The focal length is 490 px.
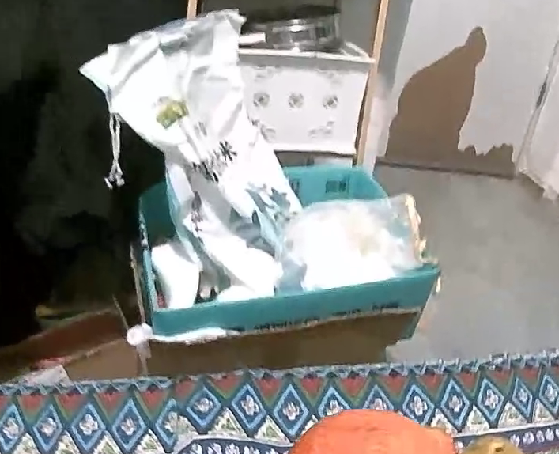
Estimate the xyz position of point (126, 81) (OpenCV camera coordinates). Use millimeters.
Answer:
(-159, -157, 474)

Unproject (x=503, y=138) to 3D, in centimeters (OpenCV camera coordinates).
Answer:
(85.3, -38.9, 176.6)

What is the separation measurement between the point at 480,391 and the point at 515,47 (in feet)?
5.171

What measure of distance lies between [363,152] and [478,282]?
60.5 centimetres

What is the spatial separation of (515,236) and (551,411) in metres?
1.175

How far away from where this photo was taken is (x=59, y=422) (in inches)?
13.36

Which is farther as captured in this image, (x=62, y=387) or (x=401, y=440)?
(x=62, y=387)

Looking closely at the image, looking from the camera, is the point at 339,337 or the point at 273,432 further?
the point at 339,337

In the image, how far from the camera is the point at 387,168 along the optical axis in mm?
1728

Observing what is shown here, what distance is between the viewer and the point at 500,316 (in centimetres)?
107.8

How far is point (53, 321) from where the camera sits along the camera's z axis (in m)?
0.785

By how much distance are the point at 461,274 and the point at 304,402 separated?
965mm

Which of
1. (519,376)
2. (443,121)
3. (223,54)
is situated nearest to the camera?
(519,376)

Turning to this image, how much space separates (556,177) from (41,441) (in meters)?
1.873

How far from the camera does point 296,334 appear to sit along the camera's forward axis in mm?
552

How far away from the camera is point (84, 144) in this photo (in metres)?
0.553

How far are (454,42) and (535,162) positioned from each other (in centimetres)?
60.7

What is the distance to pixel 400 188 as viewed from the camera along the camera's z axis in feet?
5.254

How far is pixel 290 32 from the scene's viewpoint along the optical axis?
0.802 metres

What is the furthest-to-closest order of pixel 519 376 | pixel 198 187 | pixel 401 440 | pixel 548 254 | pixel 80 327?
pixel 548 254 > pixel 80 327 > pixel 198 187 > pixel 519 376 > pixel 401 440

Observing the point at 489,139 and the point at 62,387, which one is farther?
the point at 489,139

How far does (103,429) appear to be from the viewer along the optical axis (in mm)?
340

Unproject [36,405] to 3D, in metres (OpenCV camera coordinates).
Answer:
(-0.208, 0.131, 0.350)
